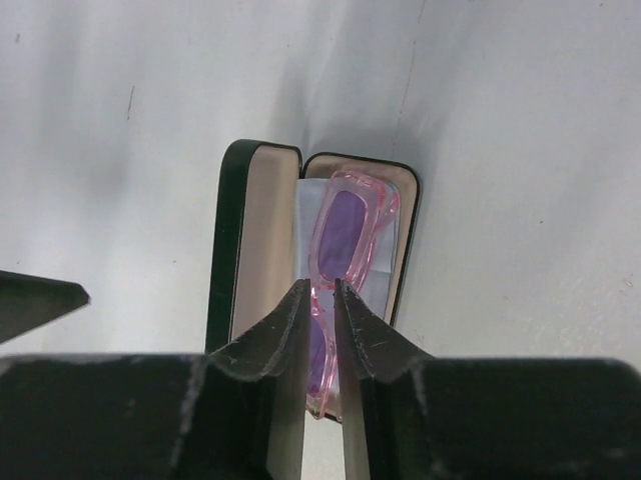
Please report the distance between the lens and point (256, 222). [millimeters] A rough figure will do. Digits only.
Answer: 189
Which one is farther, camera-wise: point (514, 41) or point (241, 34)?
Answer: point (241, 34)
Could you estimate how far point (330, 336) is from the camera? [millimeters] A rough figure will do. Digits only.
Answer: 237
